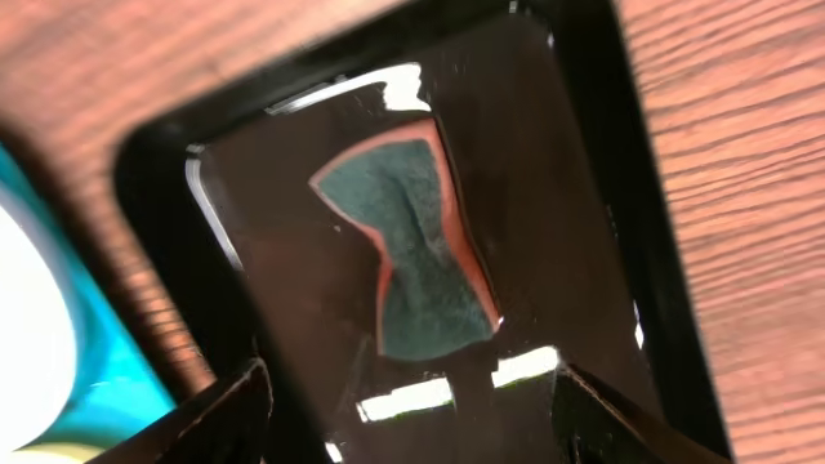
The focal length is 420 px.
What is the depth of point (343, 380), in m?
0.212
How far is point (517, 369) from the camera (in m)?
0.203
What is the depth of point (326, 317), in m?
0.203
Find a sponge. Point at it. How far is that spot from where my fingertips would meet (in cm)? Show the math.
Where the fingertips would meet: at (407, 383), depth ≈ 9.5 cm
Sponge: at (382, 184), depth ≈ 18.3 cm
Forward = object depth - fingertip depth = 18.3 - 9.5 = 8.8 cm
Right of the fingertips ≈ -1.1 cm
Down from the fingertips ≈ -5.4 cm
Straight-line distance = √(forward² + right² + down²) = √(8.8² + (-1.1)² + (-5.4)²) = 10.4 cm
